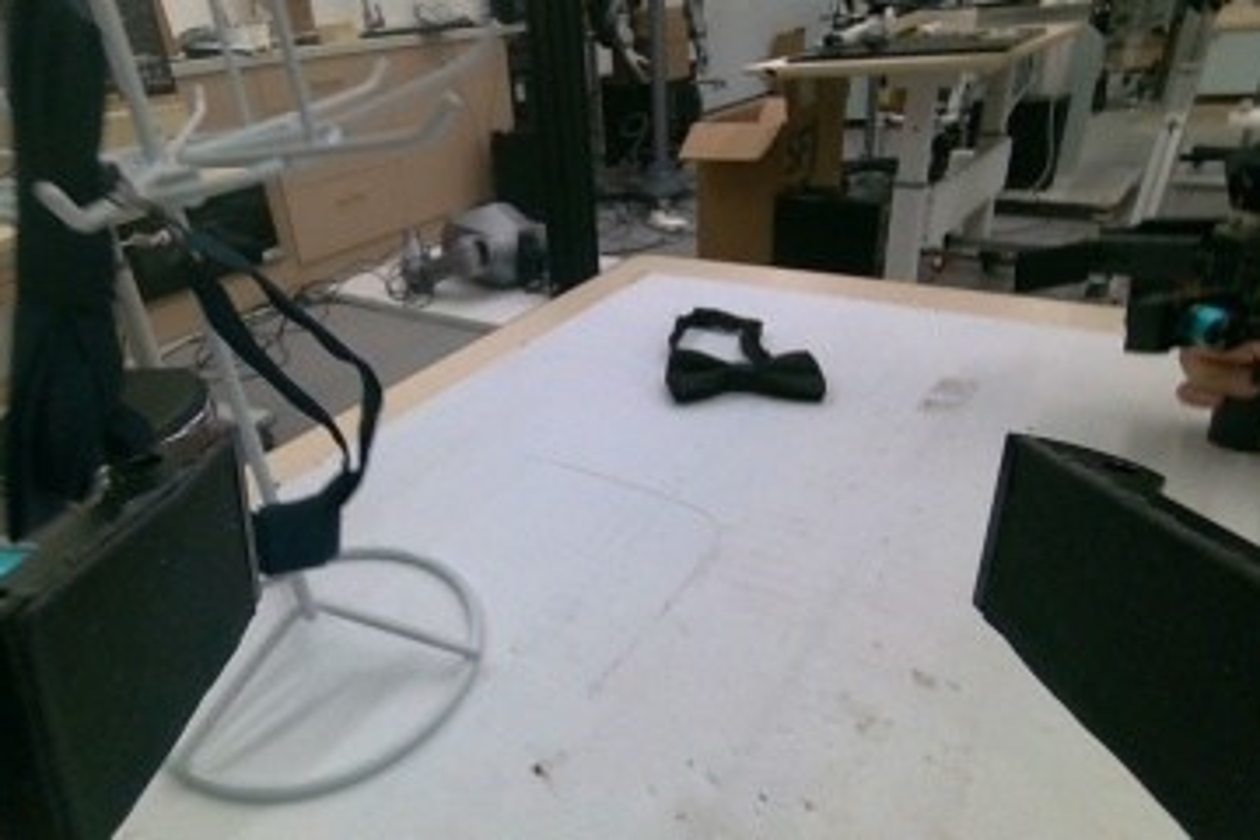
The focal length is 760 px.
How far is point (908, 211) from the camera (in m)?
1.919
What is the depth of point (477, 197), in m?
3.380
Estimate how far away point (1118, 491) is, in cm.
7.4
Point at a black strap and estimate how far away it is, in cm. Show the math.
Location: (782, 376)
Edges: (670, 355), (810, 355)
Size in the image = 810 - 670 = 140 px
Physical size ≈ 9.0 cm
Depth = focal length · physical size / size in the image = 760 · 9.0 / 140 = 48.9 cm
